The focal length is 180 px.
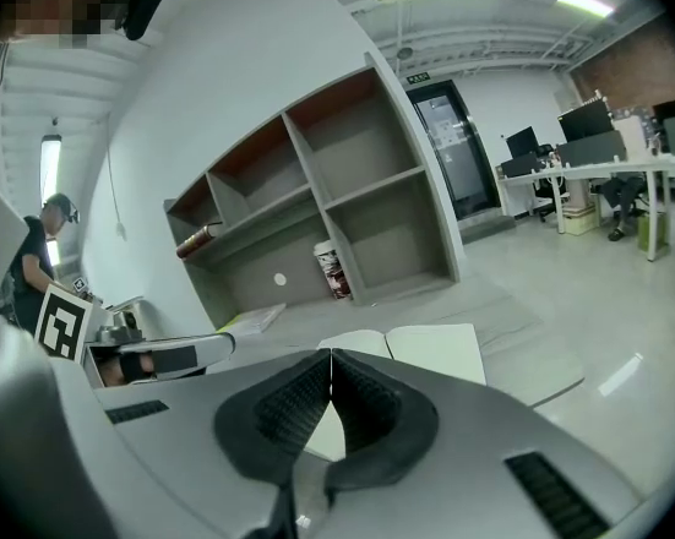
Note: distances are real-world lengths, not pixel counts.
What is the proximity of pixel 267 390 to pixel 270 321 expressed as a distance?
0.58m

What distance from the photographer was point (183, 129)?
56.3 cm

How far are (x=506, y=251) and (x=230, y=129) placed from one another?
8.344 feet

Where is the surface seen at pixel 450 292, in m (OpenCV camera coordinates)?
(0.249, 0.052, 0.373)

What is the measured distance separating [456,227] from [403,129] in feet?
1.04

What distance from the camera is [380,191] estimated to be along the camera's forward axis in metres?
0.45

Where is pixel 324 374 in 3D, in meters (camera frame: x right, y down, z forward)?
(-0.008, 0.063, 0.103)

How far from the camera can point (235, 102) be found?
48.8 cm

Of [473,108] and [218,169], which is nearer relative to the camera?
[218,169]

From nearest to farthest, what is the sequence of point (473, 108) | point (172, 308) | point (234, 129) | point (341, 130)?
point (341, 130) < point (234, 129) < point (172, 308) < point (473, 108)

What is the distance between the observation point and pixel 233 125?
1.704 feet

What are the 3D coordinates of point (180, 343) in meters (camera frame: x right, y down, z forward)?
(-0.133, 0.065, 0.125)

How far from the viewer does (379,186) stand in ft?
1.22

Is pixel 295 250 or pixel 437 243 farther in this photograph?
pixel 295 250

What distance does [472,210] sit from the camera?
98.80 inches

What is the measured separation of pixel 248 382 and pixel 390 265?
20.91 inches

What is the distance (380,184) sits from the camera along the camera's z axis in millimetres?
369

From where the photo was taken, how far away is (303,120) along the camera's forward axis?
0.42m

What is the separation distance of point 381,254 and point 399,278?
0.10 m

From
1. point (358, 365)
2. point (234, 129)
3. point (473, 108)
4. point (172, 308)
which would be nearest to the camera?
point (358, 365)

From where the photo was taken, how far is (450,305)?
1.084ft

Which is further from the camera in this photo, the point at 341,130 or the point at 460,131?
the point at 460,131

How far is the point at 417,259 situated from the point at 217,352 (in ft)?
1.73
